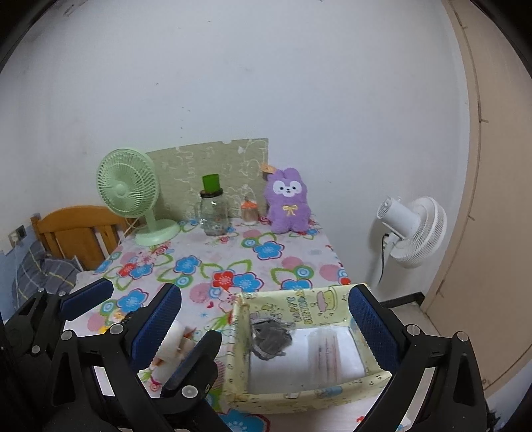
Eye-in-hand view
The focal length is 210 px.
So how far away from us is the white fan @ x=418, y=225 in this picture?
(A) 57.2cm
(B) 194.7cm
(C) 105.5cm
A
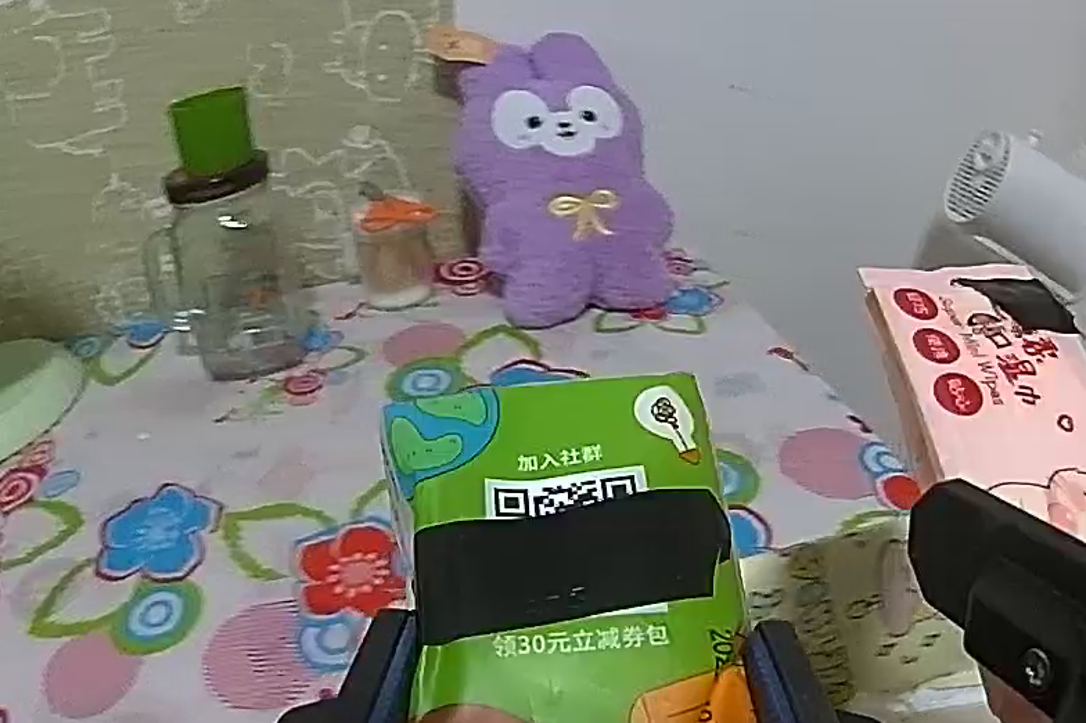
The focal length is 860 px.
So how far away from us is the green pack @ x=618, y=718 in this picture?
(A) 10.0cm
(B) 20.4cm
A
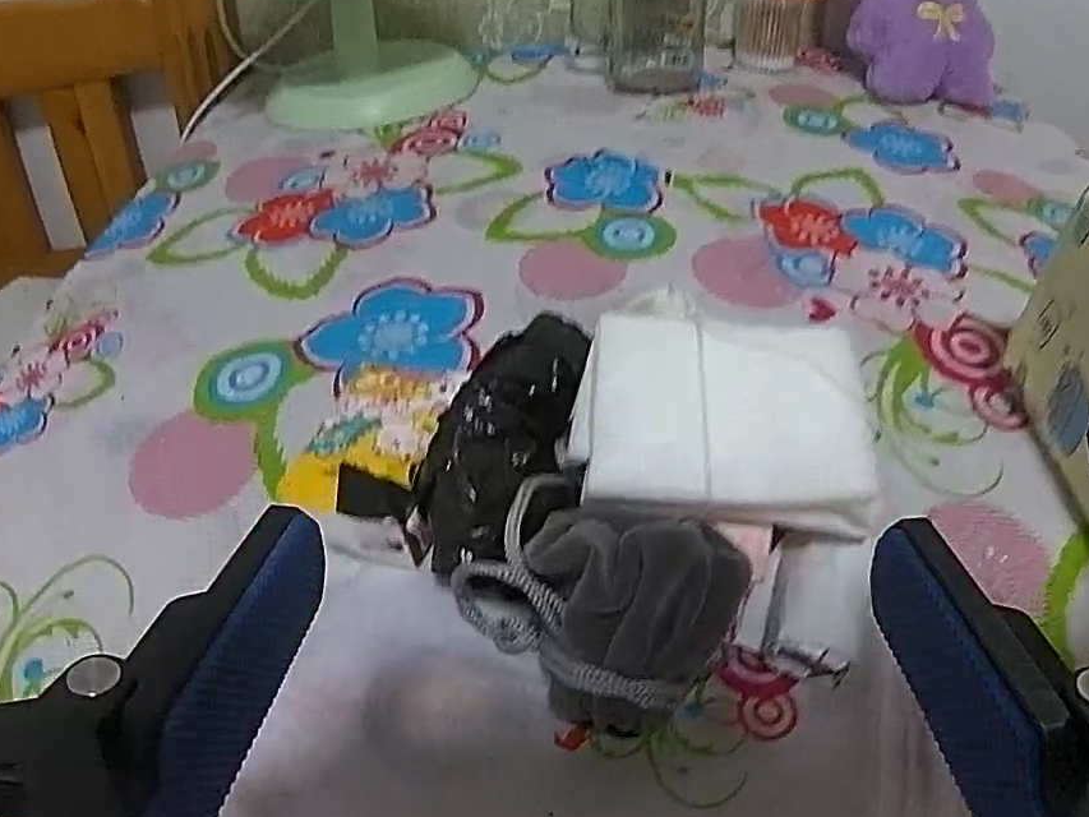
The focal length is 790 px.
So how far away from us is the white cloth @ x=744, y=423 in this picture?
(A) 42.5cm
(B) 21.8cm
B
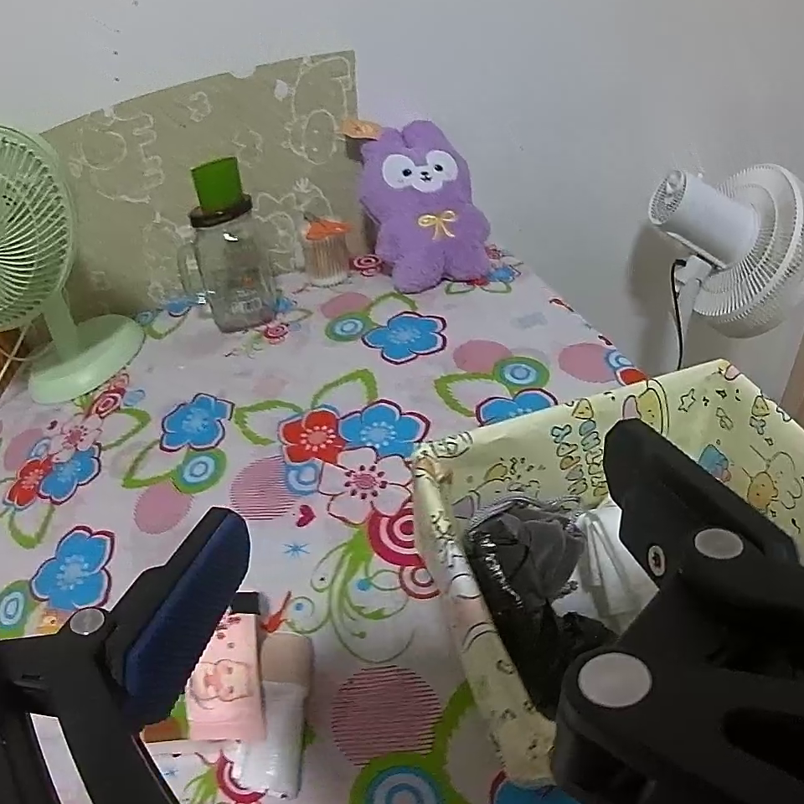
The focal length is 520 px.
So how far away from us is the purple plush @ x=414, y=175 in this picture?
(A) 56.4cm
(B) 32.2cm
A
